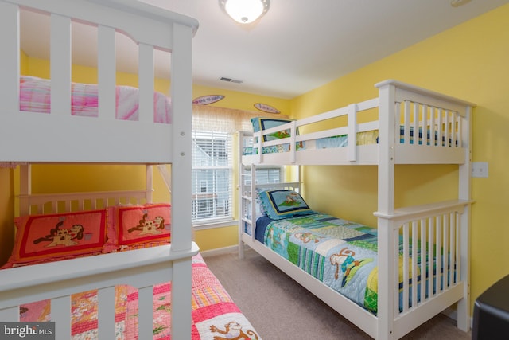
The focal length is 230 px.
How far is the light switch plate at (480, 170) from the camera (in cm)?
177.5
